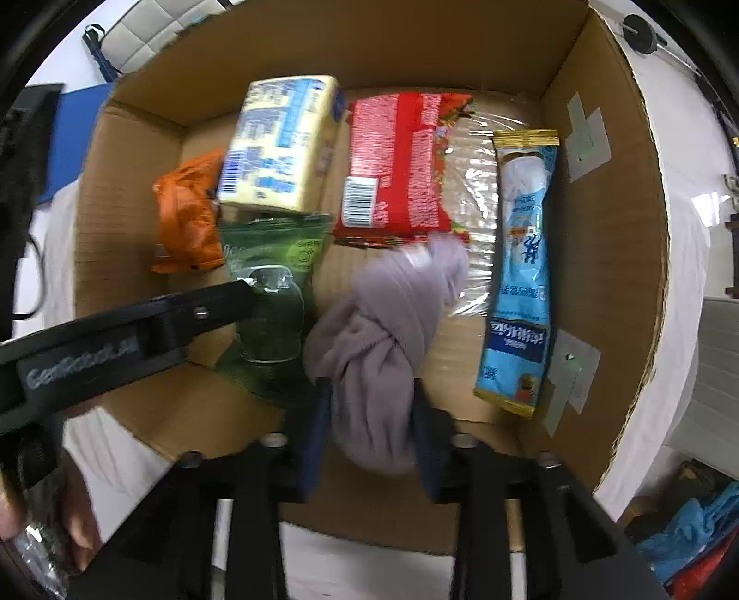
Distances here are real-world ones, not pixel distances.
- Measure how far the spot at pixel <485, 112> and the spot at pixel <521, 249> are from each other.
- around 3.8 inches
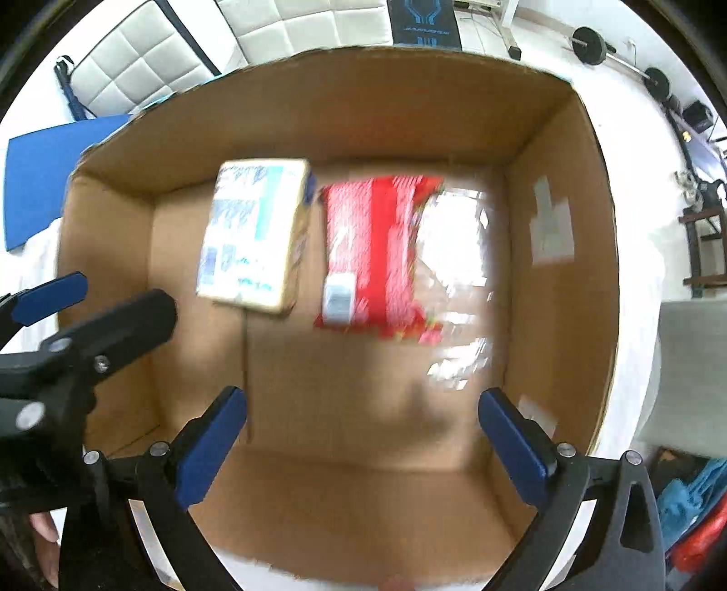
- Measure how far the spot at pixel <494, 519> and the spot at pixel <254, 298> are from each other.
- around 8.0 inches
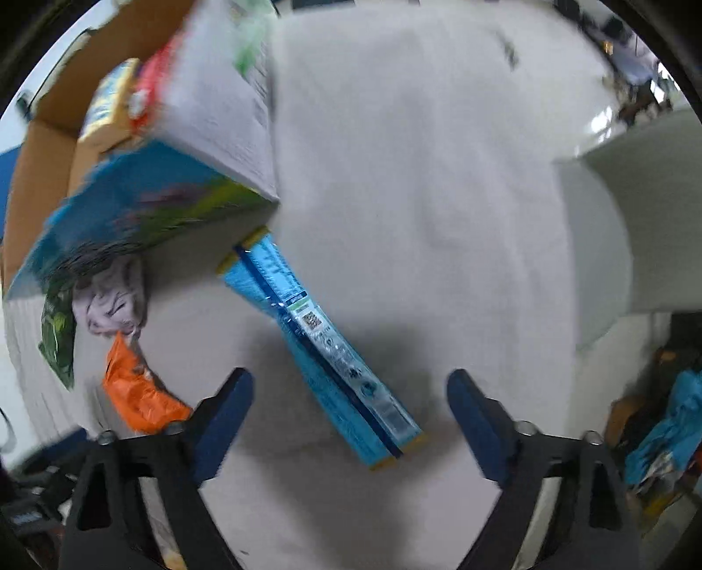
- Measure how far the spot at pixel <338, 332> and the spot at pixel <344, 286> are from each other.
- around 1.1 inches
